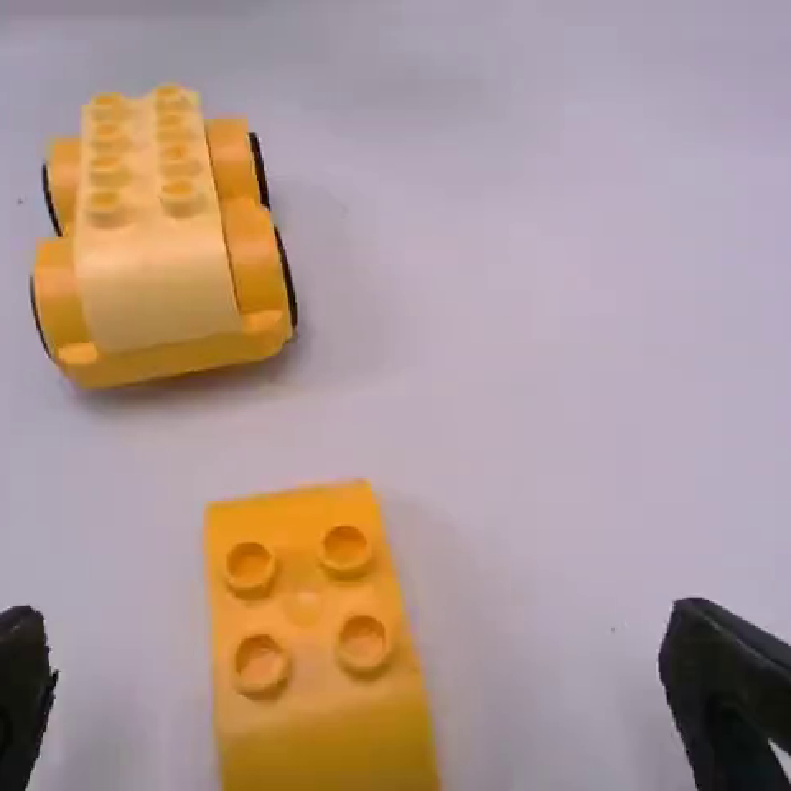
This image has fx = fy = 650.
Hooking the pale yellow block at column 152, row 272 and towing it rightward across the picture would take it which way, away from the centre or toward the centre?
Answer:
Toward the centre
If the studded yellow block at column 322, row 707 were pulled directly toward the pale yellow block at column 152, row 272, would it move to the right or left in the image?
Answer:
Left
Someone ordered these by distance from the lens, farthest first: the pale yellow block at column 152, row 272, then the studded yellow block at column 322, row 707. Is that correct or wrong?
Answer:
Correct
